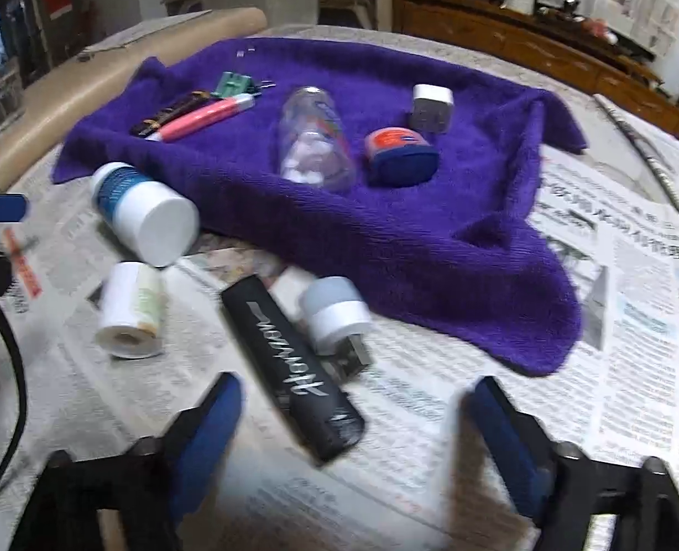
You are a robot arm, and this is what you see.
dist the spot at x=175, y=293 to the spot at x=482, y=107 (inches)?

9.7 in

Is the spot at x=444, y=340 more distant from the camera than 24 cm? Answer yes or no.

no

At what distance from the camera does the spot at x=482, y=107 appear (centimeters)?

22.7 cm

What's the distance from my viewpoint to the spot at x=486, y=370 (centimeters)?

12.1 cm

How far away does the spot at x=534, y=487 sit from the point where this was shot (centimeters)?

5.8 cm

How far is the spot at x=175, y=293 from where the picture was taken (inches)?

5.8 in

